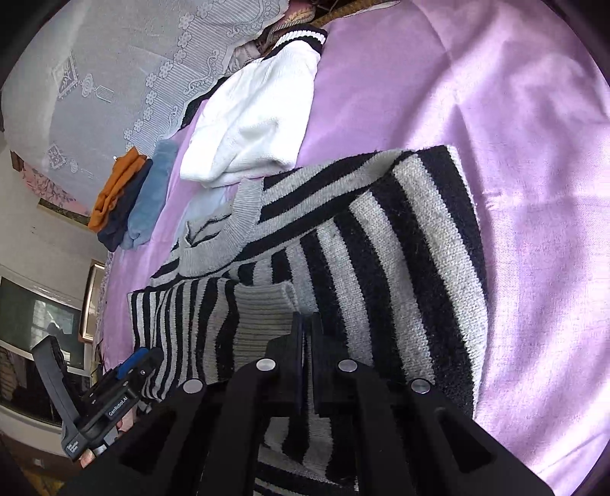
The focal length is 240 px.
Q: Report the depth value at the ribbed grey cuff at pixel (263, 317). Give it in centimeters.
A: 13.5cm, roughly.
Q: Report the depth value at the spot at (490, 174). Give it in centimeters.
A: 9.1cm, roughly.
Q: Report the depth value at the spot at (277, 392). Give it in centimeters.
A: 7.0cm, roughly.
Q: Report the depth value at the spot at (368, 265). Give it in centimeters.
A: 11.0cm, roughly.
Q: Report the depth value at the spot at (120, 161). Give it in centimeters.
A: 37.4cm, roughly.
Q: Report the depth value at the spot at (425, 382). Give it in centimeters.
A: 6.6cm, roughly.
